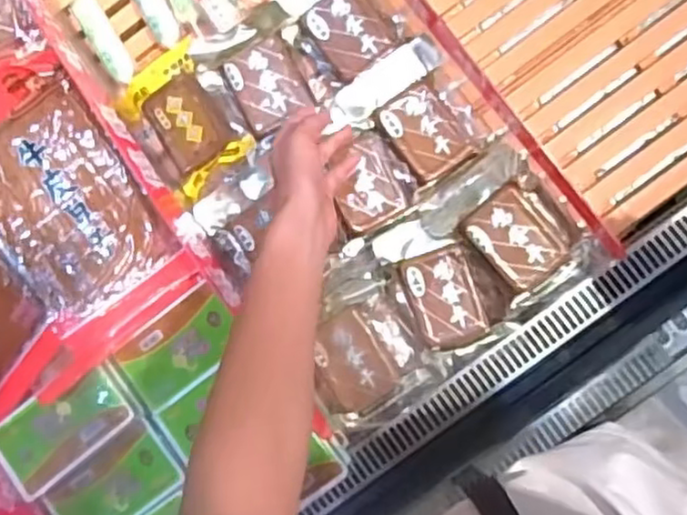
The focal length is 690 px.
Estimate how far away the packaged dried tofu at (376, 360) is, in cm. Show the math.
Edge pixels: (372, 290), (372, 412)
Real size ≈ 13.5 cm
Apparent size = 412 - 290 = 122 px
Depth = focal length * real size / apparent size = 690 * 13.5 / 122 = 76.4 cm
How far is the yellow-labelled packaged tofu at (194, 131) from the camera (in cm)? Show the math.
Edge pixels: (151, 61), (233, 164)
Real size ≈ 15.3 cm
Apparent size = sqrt((233 - 151)^2 + (164 - 61)^2) = 132 px
Depth = focal length * real size / apparent size = 690 * 15.3 / 132 = 80.0 cm
